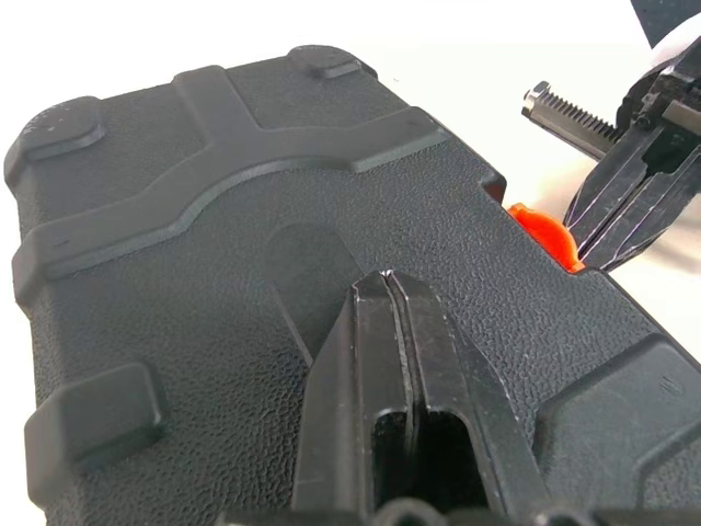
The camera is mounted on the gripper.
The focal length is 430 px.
Input: Depth estimate for the surface at (364, 186), please. (Unit: m)
Output: ~0.125 m
Input: Estimate the distance from the camera to the surface at (622, 319). (Unit: m)
Output: ~0.100 m
Input: Compare the surface at (447, 442) with the surface at (83, 278): which one is closer to the camera?
Output: the surface at (447, 442)
Input: how far the surface at (468, 194) from the surface at (638, 140)
(Unit: m)
Output: ~0.066 m
